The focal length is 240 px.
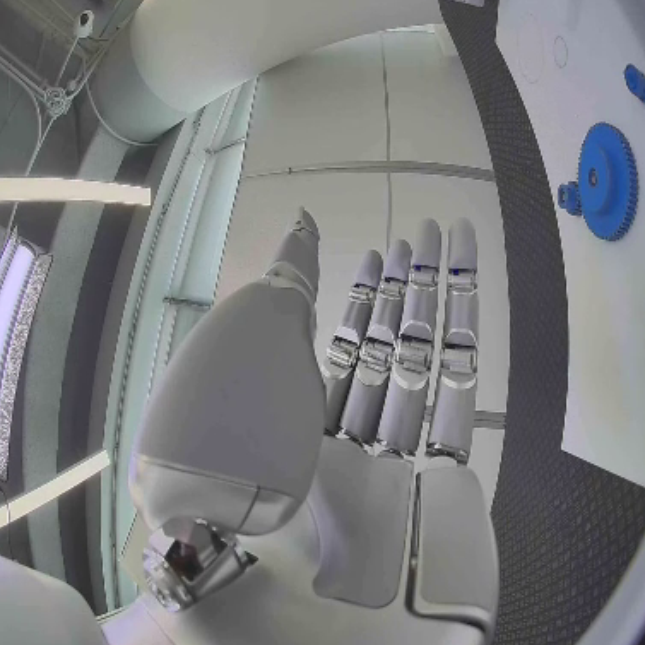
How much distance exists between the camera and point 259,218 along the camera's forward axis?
1114 mm

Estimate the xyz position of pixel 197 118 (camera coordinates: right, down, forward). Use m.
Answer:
(-1.068, -1.441, 1.531)

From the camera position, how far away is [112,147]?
111.2 cm

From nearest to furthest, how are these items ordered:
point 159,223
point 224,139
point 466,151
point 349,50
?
point 466,151 < point 349,50 < point 159,223 < point 224,139

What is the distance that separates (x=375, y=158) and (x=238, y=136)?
55.55 inches

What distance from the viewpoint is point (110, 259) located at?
1245 millimetres

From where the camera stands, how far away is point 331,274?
0.976 meters

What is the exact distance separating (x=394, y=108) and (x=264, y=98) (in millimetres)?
850

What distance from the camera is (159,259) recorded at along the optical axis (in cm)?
145.2

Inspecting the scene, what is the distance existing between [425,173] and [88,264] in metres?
2.193

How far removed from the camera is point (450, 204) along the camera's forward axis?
0.877 m

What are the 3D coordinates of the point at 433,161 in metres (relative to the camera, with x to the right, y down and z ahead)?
(0.521, -0.567, 0.897)

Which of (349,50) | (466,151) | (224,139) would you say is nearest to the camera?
(466,151)

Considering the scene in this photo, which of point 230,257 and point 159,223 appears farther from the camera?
point 159,223

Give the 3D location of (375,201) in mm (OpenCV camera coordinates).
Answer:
(240, -421, 954)

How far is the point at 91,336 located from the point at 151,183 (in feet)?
3.439

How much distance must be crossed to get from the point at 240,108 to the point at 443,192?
1961mm

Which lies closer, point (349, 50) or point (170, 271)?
point (349, 50)

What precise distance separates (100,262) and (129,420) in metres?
0.975

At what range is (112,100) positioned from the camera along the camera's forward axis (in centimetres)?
80.4

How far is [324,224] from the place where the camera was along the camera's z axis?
100.2 cm

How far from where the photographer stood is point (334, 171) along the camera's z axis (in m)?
1.025

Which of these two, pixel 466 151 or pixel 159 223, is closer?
pixel 466 151
